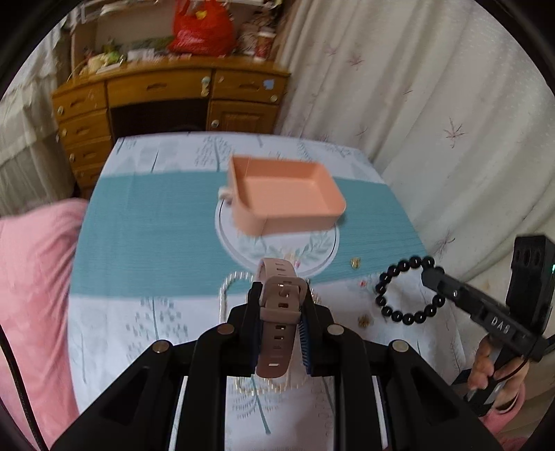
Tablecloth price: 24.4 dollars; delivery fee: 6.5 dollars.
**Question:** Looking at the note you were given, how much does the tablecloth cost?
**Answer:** The tablecloth costs 24.4 dollars.

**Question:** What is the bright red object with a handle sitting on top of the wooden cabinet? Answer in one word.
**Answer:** Bag

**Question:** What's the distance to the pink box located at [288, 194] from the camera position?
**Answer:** ~37.7 cm

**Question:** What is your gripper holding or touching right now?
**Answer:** My gripper is holding a brownish-pink, ridged object between its black jaws.

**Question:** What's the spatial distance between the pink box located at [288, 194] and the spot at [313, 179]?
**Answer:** ~7.3 cm

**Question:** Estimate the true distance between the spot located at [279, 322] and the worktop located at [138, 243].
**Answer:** ~25.3 cm

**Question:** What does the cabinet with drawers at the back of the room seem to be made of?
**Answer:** Brown wood

